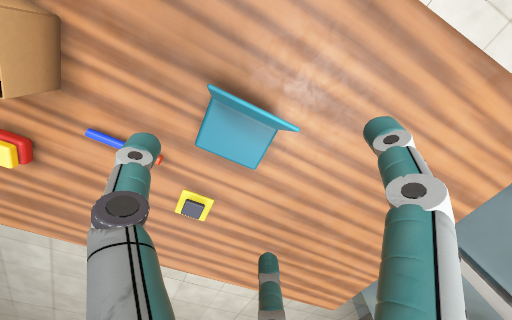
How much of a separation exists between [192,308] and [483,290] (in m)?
2.54

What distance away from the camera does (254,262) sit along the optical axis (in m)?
0.60

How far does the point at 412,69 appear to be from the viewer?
335mm

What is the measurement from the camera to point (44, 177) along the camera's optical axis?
1.446 feet

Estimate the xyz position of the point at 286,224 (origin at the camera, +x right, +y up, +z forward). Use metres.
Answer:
(0.083, -0.175, 0.520)

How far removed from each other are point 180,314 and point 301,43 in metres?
3.02

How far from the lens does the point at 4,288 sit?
78.87 inches

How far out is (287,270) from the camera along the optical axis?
0.62 meters

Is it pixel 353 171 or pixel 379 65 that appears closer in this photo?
pixel 379 65

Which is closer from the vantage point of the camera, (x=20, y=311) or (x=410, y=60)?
(x=410, y=60)

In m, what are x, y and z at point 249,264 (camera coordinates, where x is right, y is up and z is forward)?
(-0.021, -0.331, 0.606)

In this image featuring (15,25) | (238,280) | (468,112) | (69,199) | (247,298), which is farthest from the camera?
(247,298)

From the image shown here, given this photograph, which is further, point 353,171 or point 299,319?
point 299,319

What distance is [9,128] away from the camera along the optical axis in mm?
383

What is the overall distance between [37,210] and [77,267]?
6.511ft

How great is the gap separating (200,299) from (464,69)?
2.67 m

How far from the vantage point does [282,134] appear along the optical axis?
392mm

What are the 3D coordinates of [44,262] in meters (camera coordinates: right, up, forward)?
(-1.982, -0.961, 1.792)

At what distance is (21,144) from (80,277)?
2344 mm

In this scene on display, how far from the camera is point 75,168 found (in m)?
0.43

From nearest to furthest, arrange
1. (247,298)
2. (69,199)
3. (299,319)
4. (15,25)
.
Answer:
(15,25) < (69,199) < (247,298) < (299,319)

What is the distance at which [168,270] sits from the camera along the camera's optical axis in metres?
1.86

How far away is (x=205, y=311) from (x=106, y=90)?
8.971 ft
